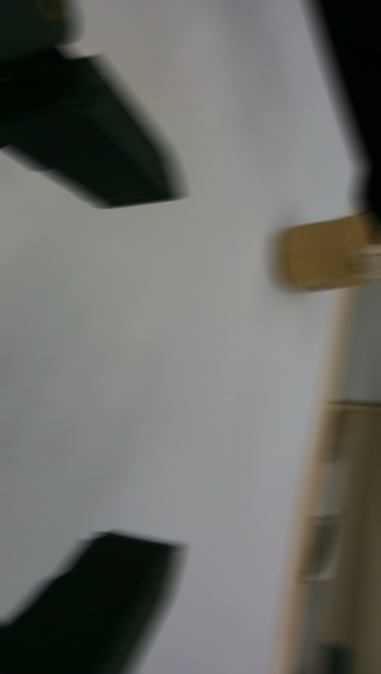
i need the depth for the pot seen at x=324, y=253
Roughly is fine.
32 cm.

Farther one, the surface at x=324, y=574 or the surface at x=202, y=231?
The surface at x=324, y=574.

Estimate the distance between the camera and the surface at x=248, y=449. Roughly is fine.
30 cm.

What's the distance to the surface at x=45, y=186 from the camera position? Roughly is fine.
17 cm.

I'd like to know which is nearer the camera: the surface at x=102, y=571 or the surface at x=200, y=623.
The surface at x=102, y=571.

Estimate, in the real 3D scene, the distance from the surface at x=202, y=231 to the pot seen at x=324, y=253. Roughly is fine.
13 cm.

